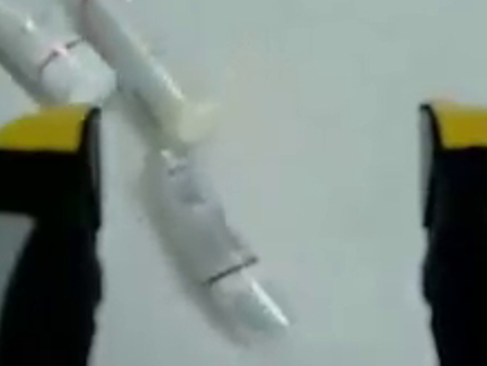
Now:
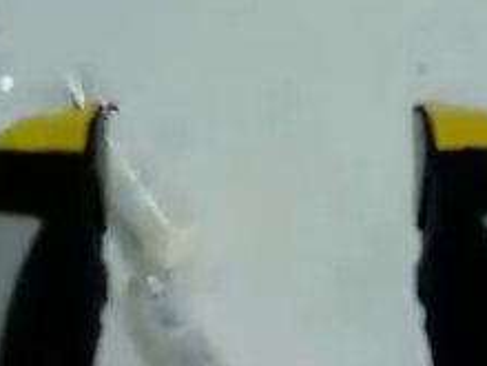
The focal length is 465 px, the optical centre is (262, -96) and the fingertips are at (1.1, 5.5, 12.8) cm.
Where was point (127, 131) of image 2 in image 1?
[139, 9]
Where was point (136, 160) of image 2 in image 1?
[147, 34]
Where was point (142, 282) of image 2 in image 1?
[158, 157]
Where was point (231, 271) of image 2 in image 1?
[247, 151]
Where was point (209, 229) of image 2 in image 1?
[224, 107]
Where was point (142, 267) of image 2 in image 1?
[158, 143]
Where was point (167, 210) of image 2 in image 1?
[182, 85]
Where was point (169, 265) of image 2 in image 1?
[186, 139]
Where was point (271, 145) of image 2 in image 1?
[281, 22]
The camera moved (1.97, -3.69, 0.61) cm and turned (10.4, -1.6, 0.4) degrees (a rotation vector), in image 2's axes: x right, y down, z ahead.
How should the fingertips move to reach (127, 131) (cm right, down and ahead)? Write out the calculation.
Match in image 1: (139, 9)
Lens distortion: too large to triangulate
Depth ~ 32.6 cm
Right of the camera ~ -10.7 cm
Down from the camera ~ 18.0 cm
Offset = (right, down, depth) - fingertips = (-10.7, 18.0, 32.6) - (1.1, 5.5, 12.8) = (-11.8, 12.5, 19.8) cm
Between the fingers? no
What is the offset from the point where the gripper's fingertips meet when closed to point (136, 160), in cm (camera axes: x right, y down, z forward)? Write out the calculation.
Match in image 1: (147, 34)
Lens distortion: too large to triangulate
Depth ~ 30.2 cm
Right of the camera ~ -9.5 cm
Down from the camera ~ 19.3 cm
Offset = (right, down, depth) - fingertips = (-9.5, 19.3, 30.2) - (1.1, 5.5, 12.8) = (-10.6, 13.8, 17.4) cm
Between the fingers? no
